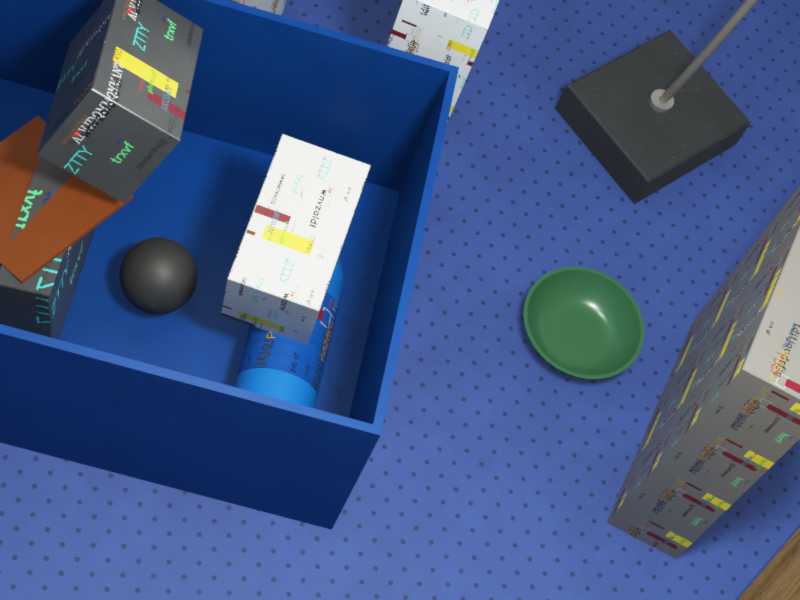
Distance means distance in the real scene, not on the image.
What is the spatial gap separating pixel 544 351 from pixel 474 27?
0.262 meters

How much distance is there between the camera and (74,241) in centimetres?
122.8

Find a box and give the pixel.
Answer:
[122,95]

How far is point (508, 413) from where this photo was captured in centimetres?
135.4

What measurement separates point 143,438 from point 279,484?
99mm

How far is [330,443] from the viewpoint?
3.795 feet

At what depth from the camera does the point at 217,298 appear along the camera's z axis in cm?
134.3

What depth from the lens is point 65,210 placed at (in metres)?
1.240

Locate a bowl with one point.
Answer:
(583, 323)

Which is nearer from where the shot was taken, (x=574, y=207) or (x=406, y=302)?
(x=406, y=302)

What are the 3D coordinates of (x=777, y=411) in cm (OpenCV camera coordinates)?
(23.7, 7.0, 111.9)

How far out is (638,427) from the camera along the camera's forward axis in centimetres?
137.3

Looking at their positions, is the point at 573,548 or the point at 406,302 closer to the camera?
the point at 406,302

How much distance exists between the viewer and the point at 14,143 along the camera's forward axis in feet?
4.167

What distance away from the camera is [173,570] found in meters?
1.239

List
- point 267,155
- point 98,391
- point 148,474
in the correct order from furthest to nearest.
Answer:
1. point 267,155
2. point 148,474
3. point 98,391

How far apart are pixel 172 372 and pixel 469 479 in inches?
11.50

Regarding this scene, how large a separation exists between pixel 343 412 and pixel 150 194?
0.750 feet

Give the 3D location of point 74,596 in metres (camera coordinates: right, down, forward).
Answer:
(-0.222, 0.202, 1.216)
